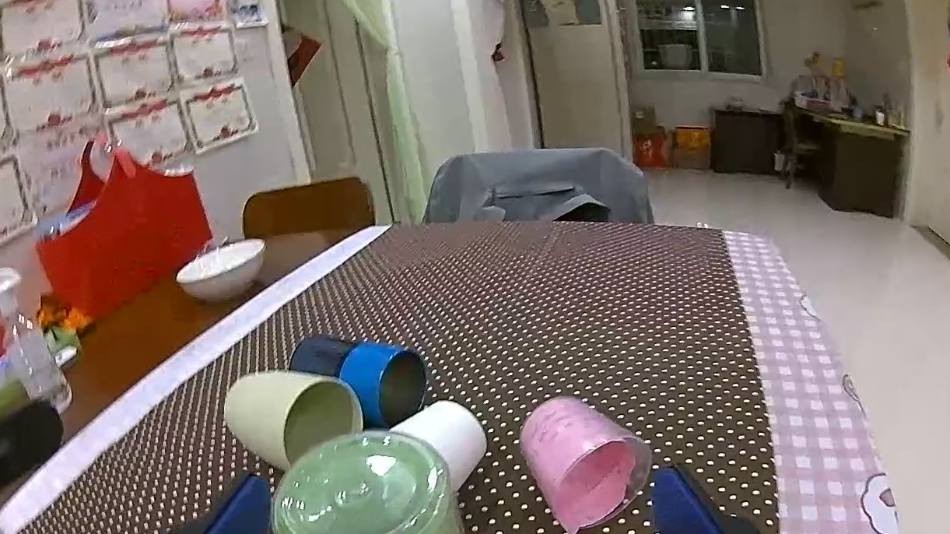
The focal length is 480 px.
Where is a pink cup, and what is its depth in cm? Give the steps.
Pixel: (590, 465)
Endpoints: (538, 484), (625, 430)
Apparent size = sqrt((625 - 538)**2 + (484 - 430)**2) = 102 px
True size ~ 5.9 cm
Distance from the camera = focal length * true size / apparent size = 480 * 5.9 / 102 = 27.8 cm
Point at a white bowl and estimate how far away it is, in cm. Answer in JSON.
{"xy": [218, 275], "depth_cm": 69.3}
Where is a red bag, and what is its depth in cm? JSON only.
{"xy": [145, 226], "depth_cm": 87.2}
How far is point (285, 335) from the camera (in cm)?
56.9
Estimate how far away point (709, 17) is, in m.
3.454
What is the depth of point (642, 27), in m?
3.775
